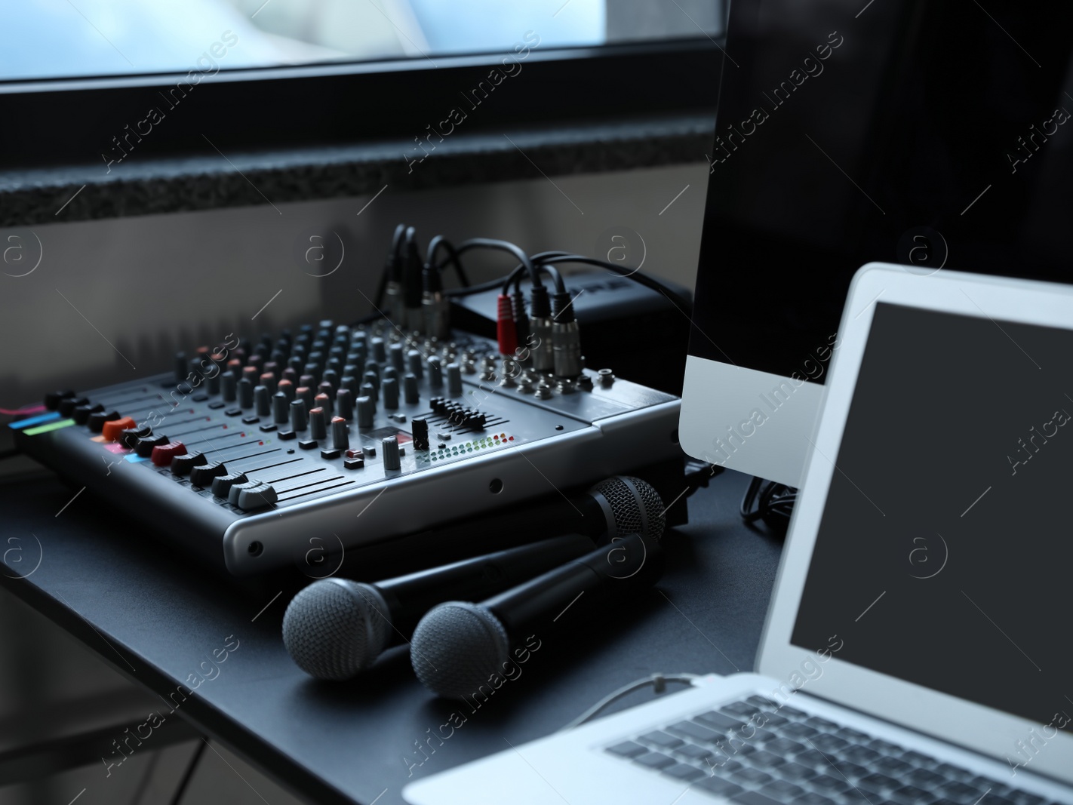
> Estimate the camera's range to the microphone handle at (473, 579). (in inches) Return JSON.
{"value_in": 32.7}
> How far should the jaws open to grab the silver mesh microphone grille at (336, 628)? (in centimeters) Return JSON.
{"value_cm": 4.9}
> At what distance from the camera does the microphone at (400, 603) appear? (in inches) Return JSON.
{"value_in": 31.5}
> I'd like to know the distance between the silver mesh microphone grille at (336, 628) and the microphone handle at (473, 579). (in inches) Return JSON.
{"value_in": 3.5}
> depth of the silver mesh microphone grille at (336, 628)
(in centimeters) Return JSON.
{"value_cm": 77.2}
